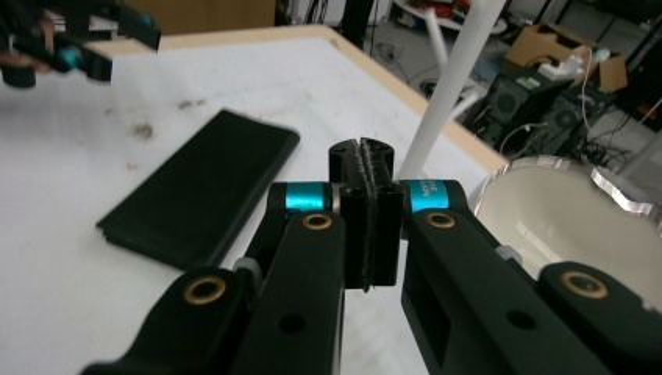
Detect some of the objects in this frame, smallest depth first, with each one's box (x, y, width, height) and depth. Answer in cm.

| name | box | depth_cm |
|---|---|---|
| white pole | [398, 0, 106, 180] | 23.0 |
| black rectangular case | [97, 111, 203, 159] | 27.0 |
| cardboard box | [504, 25, 124, 67] | 225.8 |

